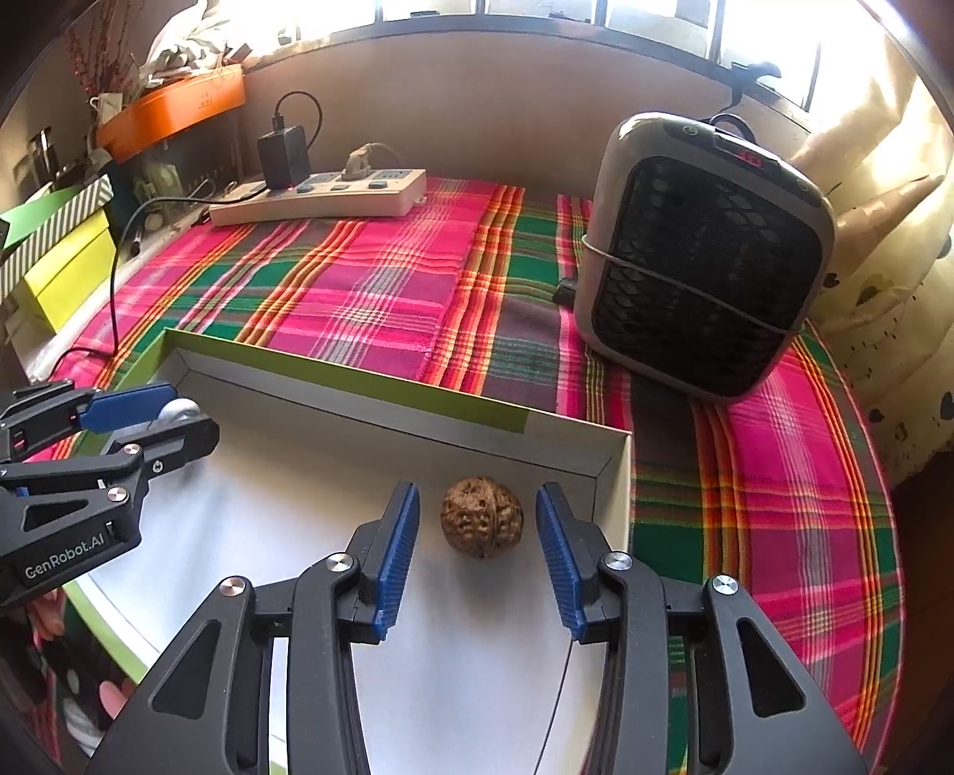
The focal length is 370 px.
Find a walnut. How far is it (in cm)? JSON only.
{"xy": [482, 517], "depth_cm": 11.3}
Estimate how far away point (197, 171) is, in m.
0.35
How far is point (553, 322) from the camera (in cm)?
21.1
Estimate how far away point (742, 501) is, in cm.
14.2
